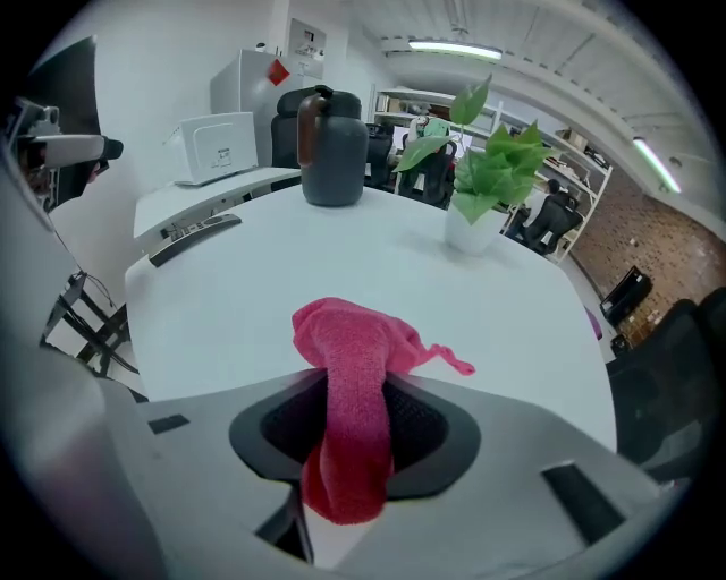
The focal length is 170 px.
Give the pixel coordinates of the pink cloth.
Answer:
(347, 339)

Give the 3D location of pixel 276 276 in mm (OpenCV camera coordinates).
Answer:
(-94, -11, 183)

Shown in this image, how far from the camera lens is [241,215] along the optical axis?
11.63 inches

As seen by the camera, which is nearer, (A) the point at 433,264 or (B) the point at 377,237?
(A) the point at 433,264

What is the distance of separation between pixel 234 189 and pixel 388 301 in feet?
1.812

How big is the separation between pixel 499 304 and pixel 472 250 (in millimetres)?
105

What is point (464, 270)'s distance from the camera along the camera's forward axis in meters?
0.223

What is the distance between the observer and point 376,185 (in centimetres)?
207.4

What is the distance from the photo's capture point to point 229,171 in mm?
515

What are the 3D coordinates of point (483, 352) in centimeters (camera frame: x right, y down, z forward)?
(11.9, 6.3, 13.5)

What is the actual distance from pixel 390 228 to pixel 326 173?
15.3 cm

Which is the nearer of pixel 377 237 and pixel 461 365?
pixel 461 365

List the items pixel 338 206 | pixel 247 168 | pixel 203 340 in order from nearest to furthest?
pixel 203 340
pixel 338 206
pixel 247 168

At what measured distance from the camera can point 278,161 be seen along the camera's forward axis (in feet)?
2.992

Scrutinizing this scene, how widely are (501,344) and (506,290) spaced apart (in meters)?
0.105

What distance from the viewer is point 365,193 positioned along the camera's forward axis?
430 millimetres

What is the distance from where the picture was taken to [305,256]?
0.700ft

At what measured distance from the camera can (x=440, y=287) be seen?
193 mm
